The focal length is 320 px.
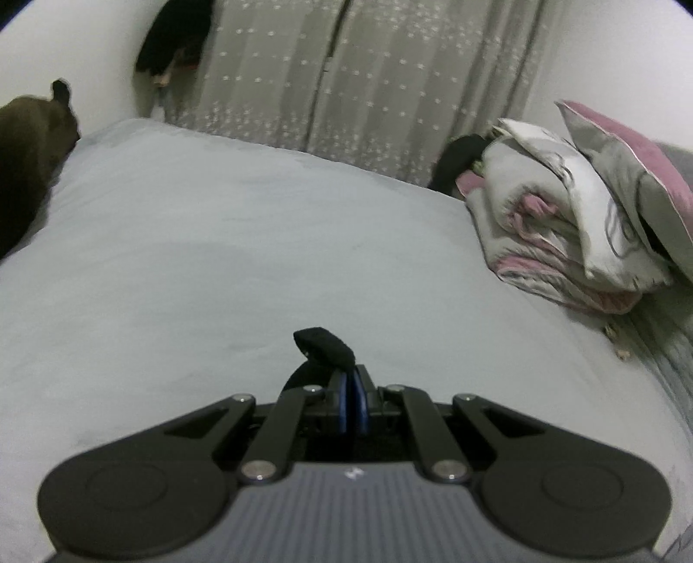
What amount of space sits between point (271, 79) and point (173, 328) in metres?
2.006

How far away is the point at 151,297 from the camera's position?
35.0cm

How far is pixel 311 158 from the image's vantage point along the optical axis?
1087 mm

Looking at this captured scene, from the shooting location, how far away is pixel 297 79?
5.563ft

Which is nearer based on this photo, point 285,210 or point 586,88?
point 285,210

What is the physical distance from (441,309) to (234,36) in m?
2.194

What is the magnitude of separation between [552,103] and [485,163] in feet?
3.984

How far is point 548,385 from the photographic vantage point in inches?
16.73

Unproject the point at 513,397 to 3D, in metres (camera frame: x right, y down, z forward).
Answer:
(0.219, 0.137, 0.389)

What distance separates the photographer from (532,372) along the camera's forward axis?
443mm

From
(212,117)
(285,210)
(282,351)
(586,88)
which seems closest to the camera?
(282,351)

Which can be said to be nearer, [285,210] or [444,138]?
[285,210]

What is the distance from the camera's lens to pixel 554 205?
624mm

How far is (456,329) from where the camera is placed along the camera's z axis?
18.93 inches

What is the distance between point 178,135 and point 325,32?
126.5cm

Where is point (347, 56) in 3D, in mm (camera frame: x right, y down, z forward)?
(-42, -1503, 1603)

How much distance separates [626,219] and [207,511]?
0.849 m

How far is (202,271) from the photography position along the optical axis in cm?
42.0

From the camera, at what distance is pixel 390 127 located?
1.857 metres

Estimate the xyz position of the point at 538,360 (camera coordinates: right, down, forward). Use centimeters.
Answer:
(30.9, 10.7, 47.2)

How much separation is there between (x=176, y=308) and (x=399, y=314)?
308 millimetres

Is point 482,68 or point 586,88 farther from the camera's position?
point 482,68

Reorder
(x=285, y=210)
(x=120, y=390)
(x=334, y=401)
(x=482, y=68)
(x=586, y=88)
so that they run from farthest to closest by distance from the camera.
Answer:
(x=482, y=68)
(x=586, y=88)
(x=285, y=210)
(x=120, y=390)
(x=334, y=401)
